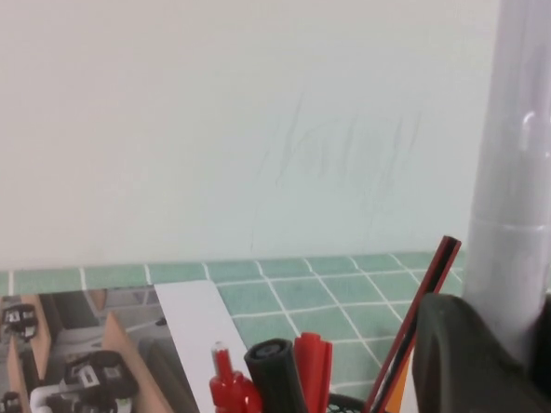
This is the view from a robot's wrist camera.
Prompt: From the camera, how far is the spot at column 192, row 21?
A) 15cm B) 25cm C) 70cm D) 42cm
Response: D

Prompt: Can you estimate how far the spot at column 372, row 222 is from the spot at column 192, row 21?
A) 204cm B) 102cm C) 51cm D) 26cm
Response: D

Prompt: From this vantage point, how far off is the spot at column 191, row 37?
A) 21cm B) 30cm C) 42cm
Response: C

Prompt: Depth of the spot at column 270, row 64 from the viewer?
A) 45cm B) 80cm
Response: A

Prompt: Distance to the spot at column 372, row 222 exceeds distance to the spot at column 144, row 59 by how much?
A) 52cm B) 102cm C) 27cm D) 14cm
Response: D

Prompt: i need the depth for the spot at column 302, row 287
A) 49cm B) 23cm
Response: A

